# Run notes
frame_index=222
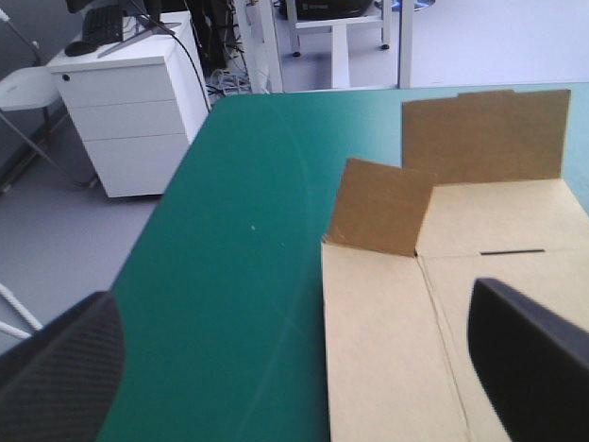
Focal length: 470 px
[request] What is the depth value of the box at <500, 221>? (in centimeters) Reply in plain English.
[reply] Approximately 48.9 centimetres.
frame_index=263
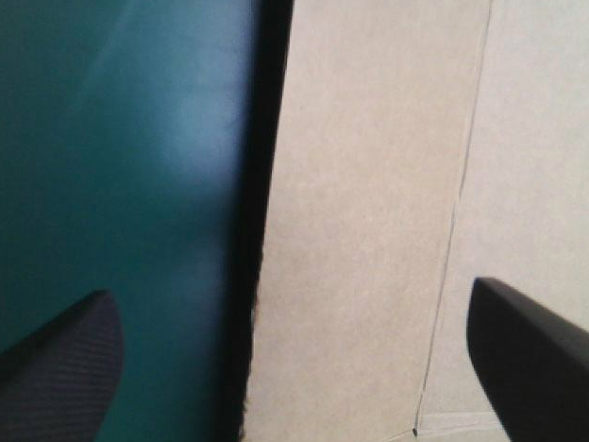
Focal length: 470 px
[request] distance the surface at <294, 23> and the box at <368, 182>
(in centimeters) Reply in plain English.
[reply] Looks like 7.4 centimetres.
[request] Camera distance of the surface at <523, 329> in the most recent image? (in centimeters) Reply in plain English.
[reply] It's 9.6 centimetres away.
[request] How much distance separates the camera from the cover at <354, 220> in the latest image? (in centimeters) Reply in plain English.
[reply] 20.9 centimetres from the camera.
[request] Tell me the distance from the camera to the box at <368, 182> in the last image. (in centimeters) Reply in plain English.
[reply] Approximately 20.8 centimetres.
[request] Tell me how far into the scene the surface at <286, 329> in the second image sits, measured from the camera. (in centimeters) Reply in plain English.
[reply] The depth is 20.7 centimetres.
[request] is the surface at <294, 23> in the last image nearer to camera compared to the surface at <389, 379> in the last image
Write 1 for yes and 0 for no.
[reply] 1
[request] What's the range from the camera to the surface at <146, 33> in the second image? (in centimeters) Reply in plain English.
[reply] Somewhere near 17.3 centimetres.
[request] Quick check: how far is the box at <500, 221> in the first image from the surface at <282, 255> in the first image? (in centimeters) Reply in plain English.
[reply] It comes to 22.9 centimetres.
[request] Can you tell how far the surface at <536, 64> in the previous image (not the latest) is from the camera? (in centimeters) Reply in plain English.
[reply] Maybe 253.9 centimetres.
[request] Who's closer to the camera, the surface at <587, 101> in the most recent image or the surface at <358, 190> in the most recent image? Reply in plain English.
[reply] The surface at <358, 190> in the most recent image, it seems.
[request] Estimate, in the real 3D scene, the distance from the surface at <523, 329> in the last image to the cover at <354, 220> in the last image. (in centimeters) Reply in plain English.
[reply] It comes to 11.7 centimetres.
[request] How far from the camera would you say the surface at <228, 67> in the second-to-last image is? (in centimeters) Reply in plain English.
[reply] That's 244.7 centimetres.
